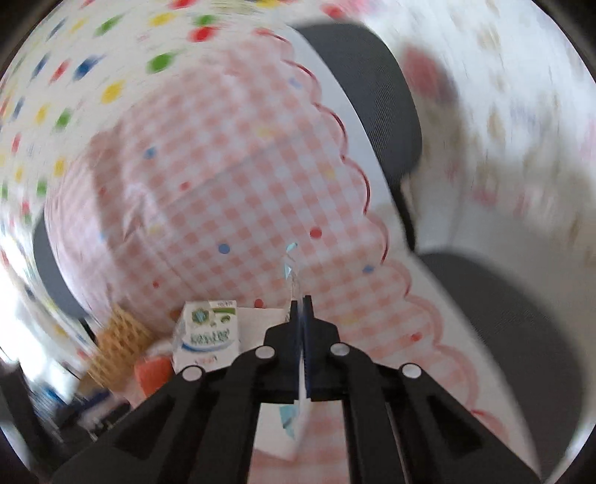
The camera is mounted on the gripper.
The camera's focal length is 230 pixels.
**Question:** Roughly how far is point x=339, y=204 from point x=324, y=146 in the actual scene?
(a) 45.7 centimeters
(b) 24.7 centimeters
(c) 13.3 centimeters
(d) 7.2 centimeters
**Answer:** (d) 7.2 centimeters

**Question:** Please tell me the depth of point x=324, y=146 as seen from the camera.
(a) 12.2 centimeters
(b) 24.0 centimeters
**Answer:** (b) 24.0 centimeters

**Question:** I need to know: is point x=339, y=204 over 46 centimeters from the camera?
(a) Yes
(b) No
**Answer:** (b) No

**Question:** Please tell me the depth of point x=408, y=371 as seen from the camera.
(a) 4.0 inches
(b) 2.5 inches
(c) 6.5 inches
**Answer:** (b) 2.5 inches

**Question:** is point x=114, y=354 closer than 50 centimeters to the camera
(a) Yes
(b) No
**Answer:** (a) Yes

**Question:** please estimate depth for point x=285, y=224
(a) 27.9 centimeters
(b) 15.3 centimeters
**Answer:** (a) 27.9 centimeters

